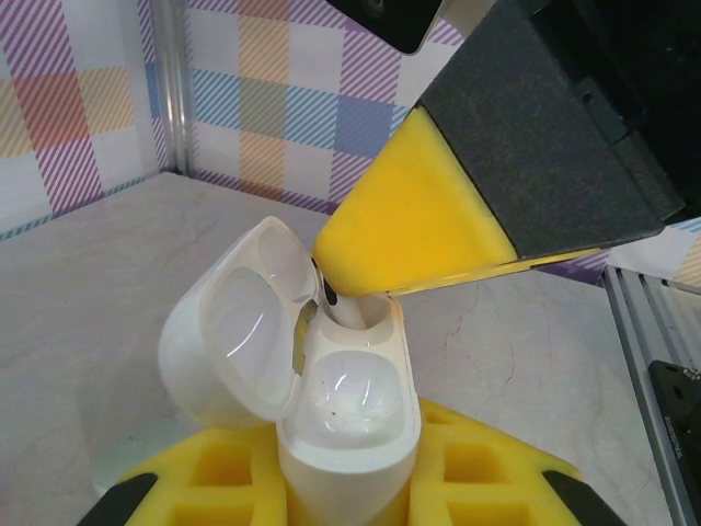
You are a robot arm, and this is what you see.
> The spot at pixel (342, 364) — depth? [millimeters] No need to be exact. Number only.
74
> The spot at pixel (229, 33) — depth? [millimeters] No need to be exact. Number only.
672
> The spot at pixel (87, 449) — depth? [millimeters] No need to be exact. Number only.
300
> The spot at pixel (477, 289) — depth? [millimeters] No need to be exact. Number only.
531
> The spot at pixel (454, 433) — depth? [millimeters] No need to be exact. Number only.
70
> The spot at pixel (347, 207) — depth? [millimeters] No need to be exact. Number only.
89
